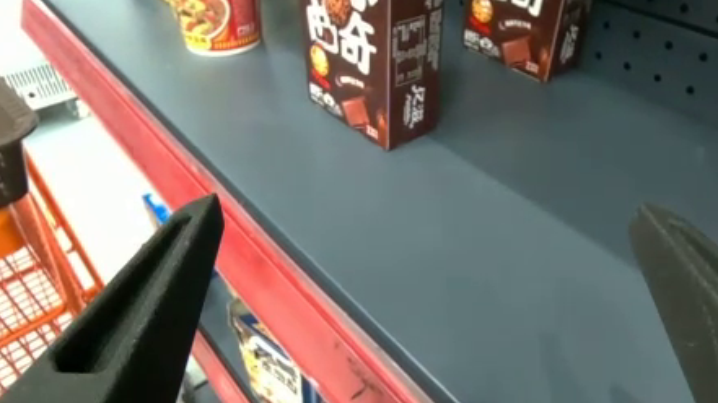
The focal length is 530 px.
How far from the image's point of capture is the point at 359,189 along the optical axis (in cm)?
33.9

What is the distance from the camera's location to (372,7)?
31.8 cm

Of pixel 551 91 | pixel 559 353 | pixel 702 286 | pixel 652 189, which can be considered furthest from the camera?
pixel 551 91

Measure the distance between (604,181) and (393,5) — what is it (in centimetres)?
17.0

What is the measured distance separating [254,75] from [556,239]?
10.92 inches

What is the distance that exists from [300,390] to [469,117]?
31.3 centimetres

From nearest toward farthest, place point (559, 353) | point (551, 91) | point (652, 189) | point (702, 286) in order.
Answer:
point (702, 286)
point (559, 353)
point (652, 189)
point (551, 91)

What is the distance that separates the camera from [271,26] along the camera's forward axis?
0.519 m

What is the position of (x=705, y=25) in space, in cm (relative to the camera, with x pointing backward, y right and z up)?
(-36.0, 23.9, 12.2)

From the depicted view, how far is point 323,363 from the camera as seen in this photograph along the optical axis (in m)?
0.277

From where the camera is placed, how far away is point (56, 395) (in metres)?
0.073

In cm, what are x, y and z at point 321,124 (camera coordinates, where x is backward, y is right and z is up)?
(-39.5, -2.6, 5.6)

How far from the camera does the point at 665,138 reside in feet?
1.208

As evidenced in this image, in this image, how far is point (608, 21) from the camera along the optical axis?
41.4 cm

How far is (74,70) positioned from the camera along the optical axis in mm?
497

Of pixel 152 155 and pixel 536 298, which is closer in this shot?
pixel 536 298

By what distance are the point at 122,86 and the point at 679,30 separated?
16.35 inches

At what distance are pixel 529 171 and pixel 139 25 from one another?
1.303 ft

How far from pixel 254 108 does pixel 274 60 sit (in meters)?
0.075

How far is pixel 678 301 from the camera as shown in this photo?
99 millimetres

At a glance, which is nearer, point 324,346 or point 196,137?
point 324,346

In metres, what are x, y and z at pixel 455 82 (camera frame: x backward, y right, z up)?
(-0.436, 0.079, 0.096)

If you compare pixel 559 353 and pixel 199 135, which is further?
pixel 199 135
